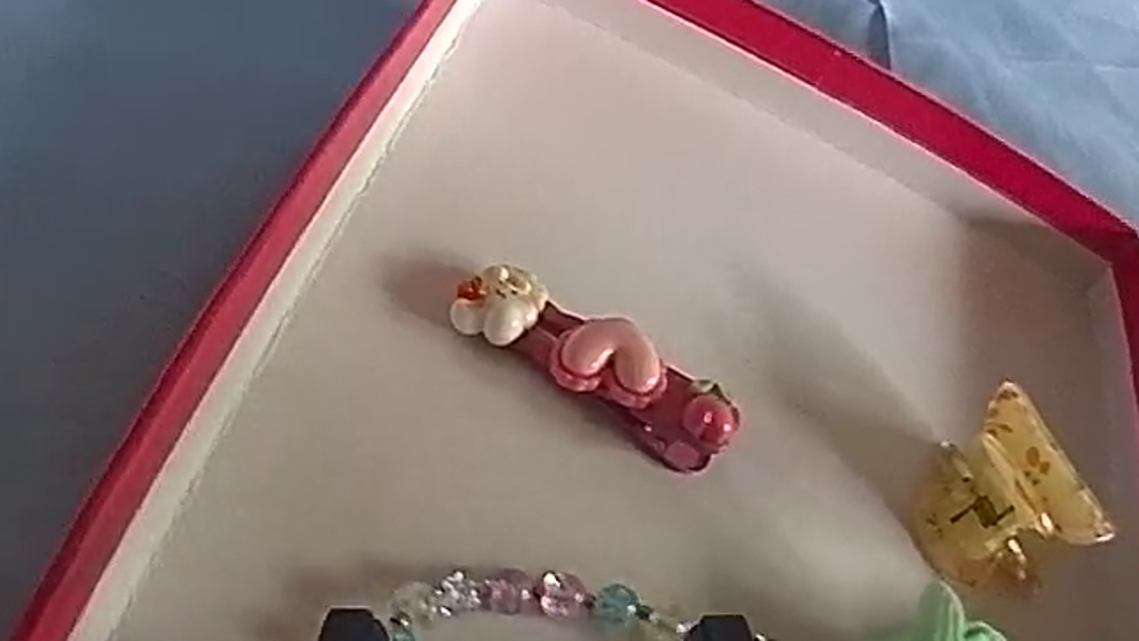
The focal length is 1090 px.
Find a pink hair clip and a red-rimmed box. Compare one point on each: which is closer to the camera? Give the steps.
Pink hair clip: pixel (599, 359), depth ≈ 20.5 cm
Red-rimmed box: pixel (588, 112), depth ≈ 26.7 cm
Depths: 20.5 < 26.7
Closer: pink hair clip
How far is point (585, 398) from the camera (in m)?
0.212
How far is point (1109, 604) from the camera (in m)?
0.229
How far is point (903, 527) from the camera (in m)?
0.223
